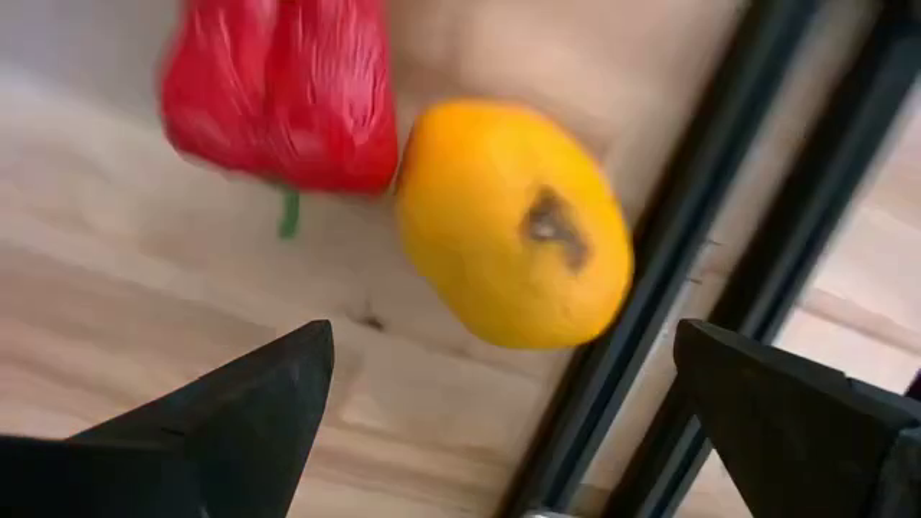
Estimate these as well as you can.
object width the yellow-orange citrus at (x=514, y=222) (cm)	9
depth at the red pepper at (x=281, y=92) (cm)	11
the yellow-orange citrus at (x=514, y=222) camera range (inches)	5
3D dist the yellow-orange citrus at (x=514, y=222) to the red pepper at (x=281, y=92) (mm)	68
